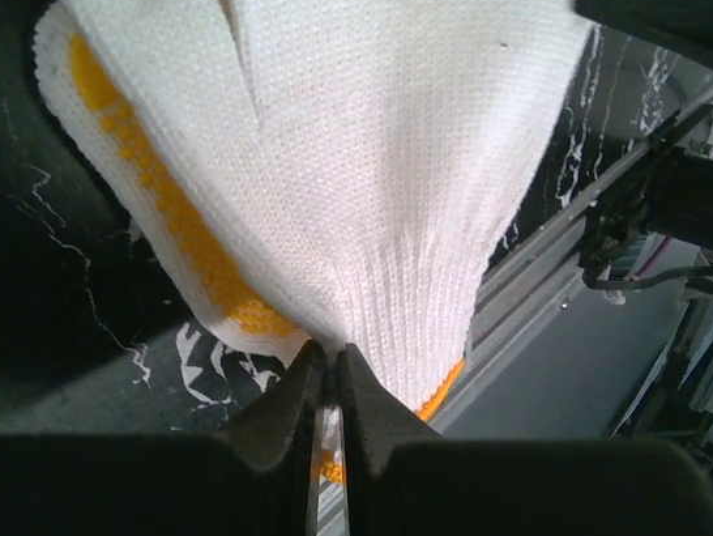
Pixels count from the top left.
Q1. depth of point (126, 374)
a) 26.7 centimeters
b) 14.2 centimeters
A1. b

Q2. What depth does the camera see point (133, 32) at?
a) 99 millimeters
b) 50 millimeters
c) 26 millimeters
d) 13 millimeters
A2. a

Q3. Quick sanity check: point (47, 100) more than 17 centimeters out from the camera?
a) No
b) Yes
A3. a

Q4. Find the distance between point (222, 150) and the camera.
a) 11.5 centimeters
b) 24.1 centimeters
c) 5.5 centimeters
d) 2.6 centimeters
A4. a

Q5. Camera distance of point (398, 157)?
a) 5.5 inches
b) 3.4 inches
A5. a

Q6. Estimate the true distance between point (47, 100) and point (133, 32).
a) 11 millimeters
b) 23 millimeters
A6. b

